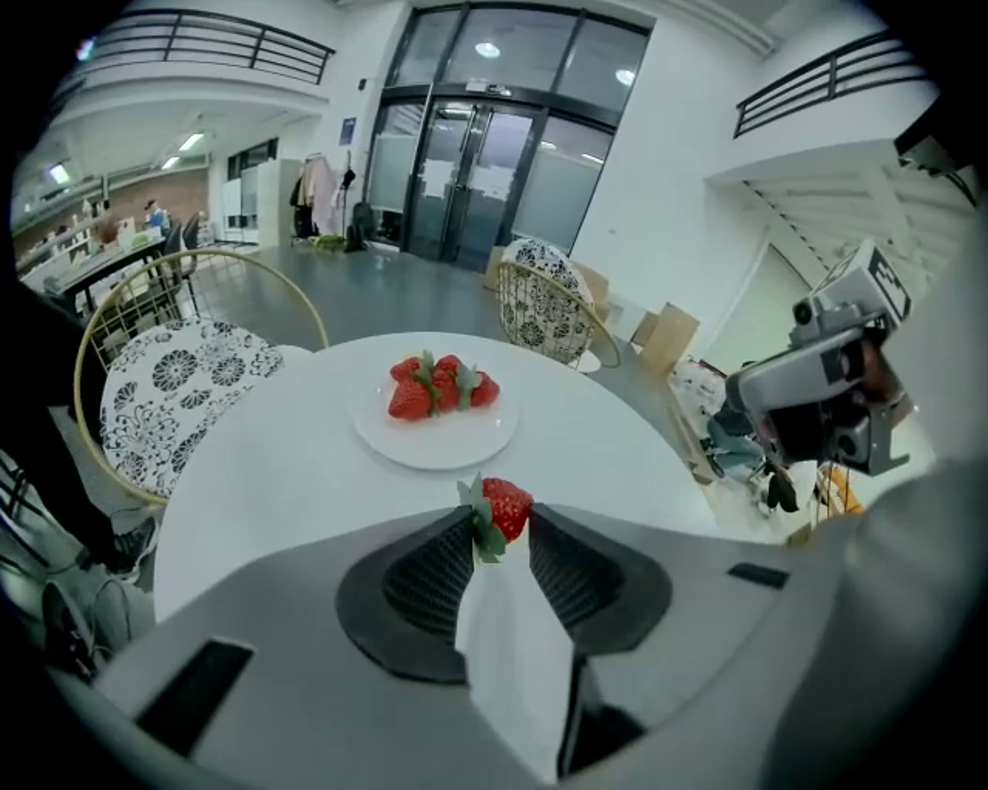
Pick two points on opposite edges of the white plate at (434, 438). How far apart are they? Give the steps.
True span: about 13.2 cm
Edge pixels: (352, 421), (512, 437)
Apparent span = sqrt((512 - 352)^2 + (437 - 421)^2) = 161 px
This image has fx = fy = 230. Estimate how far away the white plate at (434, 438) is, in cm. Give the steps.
Depth = focal length * true span / apparent span = 230 * 13.2 / 161 = 18.9 cm
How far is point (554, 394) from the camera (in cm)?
28.1
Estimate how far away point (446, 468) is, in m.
0.16
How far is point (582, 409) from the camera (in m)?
0.27
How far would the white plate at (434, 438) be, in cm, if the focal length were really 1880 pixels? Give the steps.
Depth = focal length * true span / apparent span = 1880 * 13.2 / 161 = 154.1 cm
